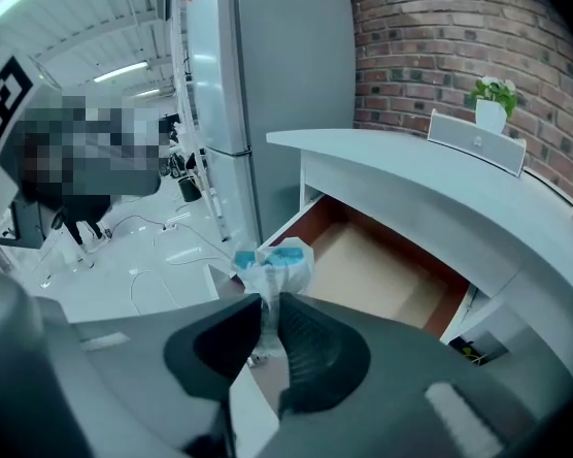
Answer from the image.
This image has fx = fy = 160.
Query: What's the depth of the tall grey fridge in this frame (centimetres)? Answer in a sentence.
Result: I'd estimate 29.9 cm.
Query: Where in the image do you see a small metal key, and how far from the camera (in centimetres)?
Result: I don't see a small metal key.
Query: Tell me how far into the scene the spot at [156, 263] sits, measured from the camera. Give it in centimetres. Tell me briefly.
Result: 91.2 cm, roughly.
